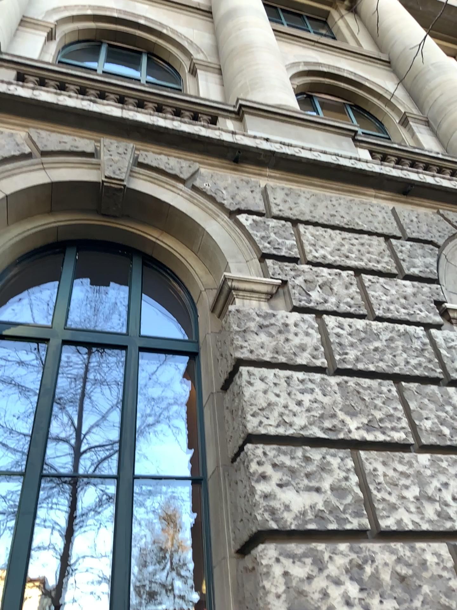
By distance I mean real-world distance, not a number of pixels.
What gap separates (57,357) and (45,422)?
458mm

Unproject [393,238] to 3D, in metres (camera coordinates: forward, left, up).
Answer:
(4.54, -1.48, 0.54)

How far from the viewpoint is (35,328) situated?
364 cm

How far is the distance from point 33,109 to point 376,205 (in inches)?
125

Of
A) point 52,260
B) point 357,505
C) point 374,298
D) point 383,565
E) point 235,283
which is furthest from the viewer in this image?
point 52,260

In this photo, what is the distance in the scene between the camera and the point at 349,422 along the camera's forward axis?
10.0 ft

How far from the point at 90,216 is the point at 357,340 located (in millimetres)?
2276

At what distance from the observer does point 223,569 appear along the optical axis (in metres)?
2.77

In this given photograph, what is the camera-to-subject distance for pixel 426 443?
3.12 metres

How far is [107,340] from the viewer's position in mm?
3746

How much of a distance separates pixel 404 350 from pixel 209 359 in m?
1.39

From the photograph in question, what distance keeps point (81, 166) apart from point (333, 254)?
2163 mm

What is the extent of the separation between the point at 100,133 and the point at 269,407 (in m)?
2.82

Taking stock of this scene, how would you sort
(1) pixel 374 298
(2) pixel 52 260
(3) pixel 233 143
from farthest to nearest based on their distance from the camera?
(3) pixel 233 143 → (2) pixel 52 260 → (1) pixel 374 298

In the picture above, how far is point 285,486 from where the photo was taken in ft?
8.67

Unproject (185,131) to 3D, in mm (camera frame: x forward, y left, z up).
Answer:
(4633, 382, 1532)

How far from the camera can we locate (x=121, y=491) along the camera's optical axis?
2998 millimetres

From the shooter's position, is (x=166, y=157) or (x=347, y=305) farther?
(x=166, y=157)

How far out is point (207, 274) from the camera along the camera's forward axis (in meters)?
4.07

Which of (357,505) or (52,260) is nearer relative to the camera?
(357,505)

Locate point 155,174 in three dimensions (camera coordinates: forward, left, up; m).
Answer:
(4.32, 0.62, 1.06)

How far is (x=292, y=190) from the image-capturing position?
4.64m

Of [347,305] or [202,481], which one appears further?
[347,305]
